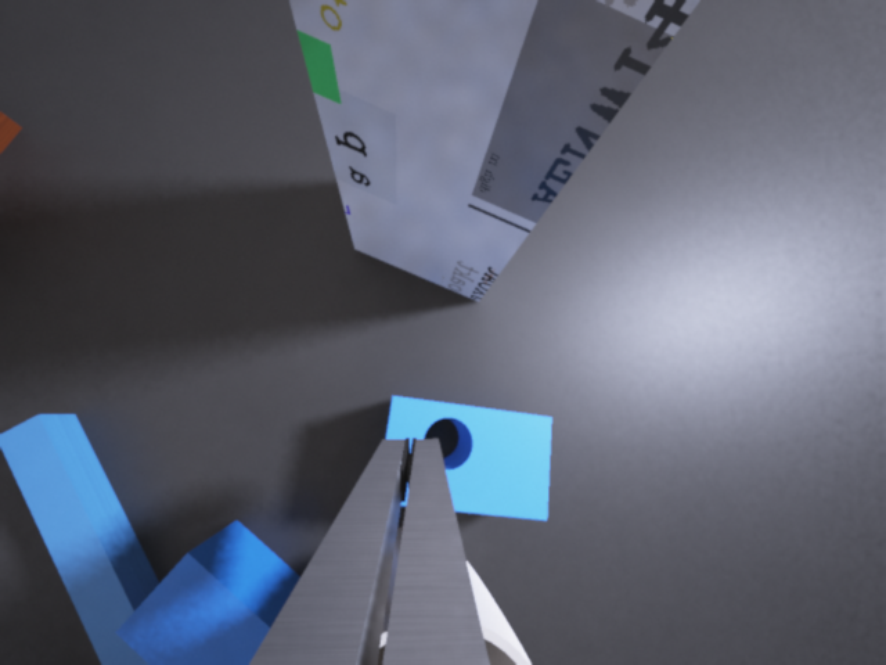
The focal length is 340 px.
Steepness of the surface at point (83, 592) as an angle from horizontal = 0 degrees
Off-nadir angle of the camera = 15 degrees
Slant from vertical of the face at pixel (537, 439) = 90 degrees
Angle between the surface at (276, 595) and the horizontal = 90 degrees
